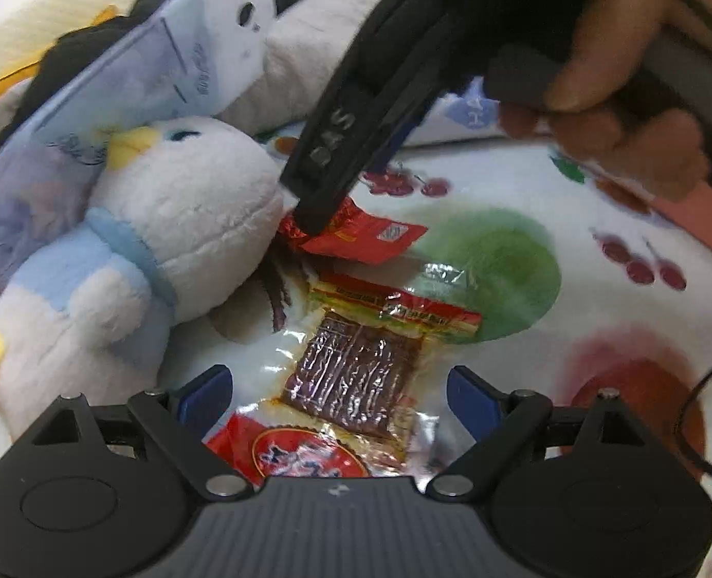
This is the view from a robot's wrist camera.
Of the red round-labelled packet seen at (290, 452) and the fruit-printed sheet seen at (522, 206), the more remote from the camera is the fruit-printed sheet.
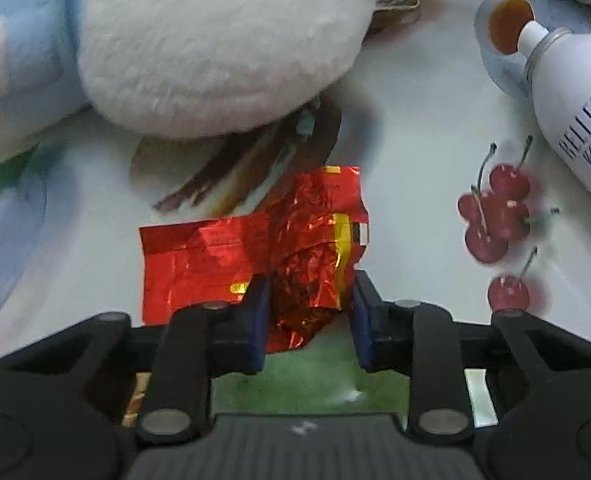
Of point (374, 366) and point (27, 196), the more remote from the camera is point (27, 196).
